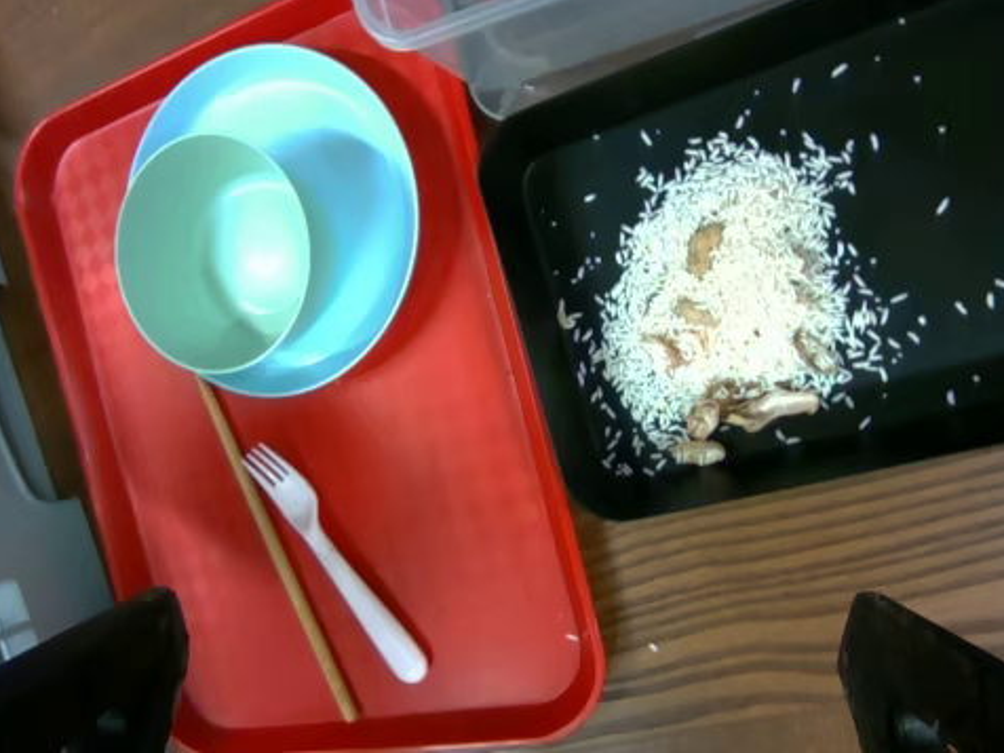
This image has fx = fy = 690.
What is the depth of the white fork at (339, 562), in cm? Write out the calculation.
True size ~ 16.0 cm
Edge pixels: (257, 448), (422, 677)
Size in pixels = sqrt((422 - 257)**2 + (677 - 448)**2) = 282 px
Distance from the camera = focal length * true size / size in pixels = 690 * 16.0 / 282 = 39.1 cm
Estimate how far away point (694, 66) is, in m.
0.29
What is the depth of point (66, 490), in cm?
45.3
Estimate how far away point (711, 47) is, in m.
0.28
